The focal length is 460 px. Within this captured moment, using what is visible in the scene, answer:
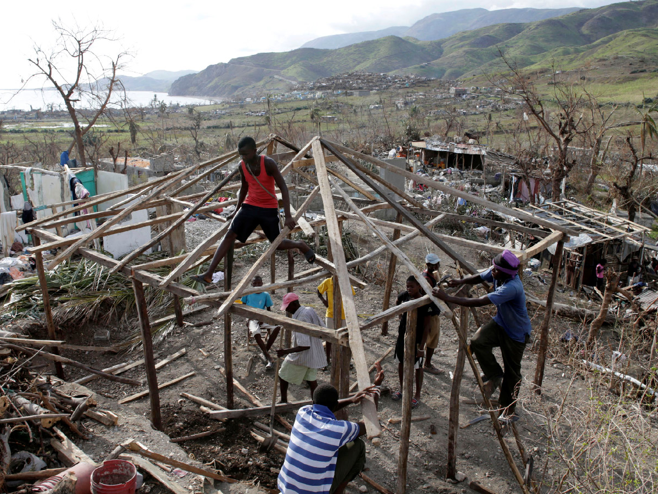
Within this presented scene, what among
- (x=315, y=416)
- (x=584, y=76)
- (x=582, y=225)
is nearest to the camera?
(x=315, y=416)

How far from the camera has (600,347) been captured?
683cm

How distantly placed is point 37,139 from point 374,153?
30709 mm

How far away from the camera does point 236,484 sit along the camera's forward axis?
431 centimetres

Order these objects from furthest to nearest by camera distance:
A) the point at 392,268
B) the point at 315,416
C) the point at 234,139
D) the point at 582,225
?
the point at 234,139
the point at 582,225
the point at 392,268
the point at 315,416

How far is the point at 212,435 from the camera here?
5.23 meters

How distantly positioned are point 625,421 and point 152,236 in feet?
33.5

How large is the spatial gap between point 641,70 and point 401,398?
62.5 metres

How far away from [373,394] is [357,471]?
0.86m

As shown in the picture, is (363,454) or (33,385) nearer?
(363,454)

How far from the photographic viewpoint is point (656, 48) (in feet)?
216

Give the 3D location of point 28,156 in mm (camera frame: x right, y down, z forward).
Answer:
(-17221, -5195, 25773)

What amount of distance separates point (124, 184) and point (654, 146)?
2228cm

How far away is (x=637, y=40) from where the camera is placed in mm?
71465

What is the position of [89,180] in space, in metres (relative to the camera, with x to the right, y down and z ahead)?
(-6.33, -1.76, 11.90)

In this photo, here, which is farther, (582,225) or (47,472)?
(582,225)

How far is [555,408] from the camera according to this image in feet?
17.9

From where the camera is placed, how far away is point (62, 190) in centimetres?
1094

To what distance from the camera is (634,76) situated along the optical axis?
50449 millimetres

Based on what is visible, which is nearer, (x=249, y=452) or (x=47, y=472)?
(x=47, y=472)

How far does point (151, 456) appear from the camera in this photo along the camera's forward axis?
4.02 meters

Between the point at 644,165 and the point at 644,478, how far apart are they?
21.5 meters

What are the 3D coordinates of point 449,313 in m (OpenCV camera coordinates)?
(0.96, 0.53, 3.64)
